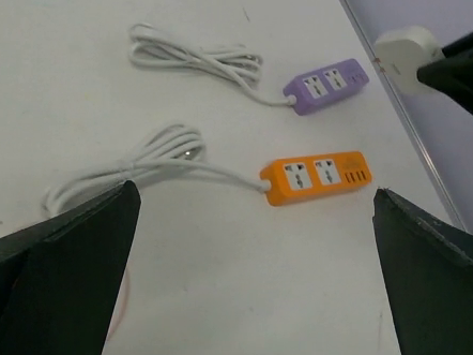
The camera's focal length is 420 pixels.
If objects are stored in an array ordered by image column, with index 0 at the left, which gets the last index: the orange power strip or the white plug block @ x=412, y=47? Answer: the white plug block
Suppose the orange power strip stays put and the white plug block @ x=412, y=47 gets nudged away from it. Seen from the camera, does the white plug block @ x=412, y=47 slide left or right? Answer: right
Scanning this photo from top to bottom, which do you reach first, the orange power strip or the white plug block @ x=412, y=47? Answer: the white plug block
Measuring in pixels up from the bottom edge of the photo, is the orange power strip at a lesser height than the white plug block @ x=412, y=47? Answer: yes
